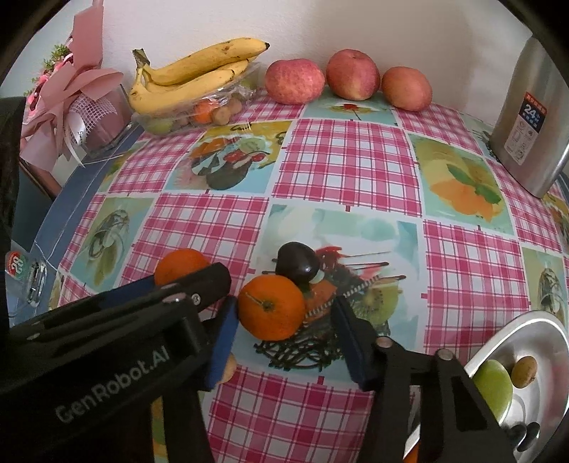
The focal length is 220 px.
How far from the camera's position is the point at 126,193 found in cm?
21.6

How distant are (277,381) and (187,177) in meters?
0.200

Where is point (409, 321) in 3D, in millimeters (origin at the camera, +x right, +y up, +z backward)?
(79, -48, -114)

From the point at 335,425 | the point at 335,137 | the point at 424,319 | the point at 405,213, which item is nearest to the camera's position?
the point at 335,425

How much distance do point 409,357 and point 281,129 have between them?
23.4 centimetres

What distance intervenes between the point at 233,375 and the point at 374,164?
0.654 ft

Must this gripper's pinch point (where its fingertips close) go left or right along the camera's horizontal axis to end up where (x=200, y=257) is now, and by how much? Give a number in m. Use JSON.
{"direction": "left", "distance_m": 0.052}

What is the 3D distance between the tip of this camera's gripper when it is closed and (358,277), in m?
0.050

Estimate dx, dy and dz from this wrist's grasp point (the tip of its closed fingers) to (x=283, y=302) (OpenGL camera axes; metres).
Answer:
(-0.001, 0.008, 0.023)

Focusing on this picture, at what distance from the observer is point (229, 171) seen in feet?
0.642

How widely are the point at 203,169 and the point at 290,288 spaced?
15.9 centimetres

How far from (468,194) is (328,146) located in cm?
14.7

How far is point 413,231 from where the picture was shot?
0.141 meters

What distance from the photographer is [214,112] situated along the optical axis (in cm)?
23.2

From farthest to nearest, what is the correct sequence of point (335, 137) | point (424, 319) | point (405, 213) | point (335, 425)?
point (335, 137)
point (405, 213)
point (424, 319)
point (335, 425)

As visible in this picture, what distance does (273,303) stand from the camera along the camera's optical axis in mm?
106

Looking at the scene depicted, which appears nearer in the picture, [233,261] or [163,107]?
[233,261]

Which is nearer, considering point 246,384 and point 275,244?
point 246,384

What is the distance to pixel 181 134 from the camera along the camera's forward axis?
0.844 ft

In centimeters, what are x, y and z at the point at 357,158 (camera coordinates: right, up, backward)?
(6.8, 7.9, -18.0)

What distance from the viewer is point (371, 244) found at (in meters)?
0.142

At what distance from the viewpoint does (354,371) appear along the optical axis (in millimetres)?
72

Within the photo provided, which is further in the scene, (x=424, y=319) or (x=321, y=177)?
(x=321, y=177)

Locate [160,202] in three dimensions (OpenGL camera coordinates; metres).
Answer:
(-0.126, 0.043, -0.194)

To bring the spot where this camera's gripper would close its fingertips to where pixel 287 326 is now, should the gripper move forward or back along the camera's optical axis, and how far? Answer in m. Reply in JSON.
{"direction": "back", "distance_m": 0.024}

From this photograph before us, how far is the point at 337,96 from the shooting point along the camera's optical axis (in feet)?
0.835

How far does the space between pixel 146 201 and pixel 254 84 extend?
219 millimetres
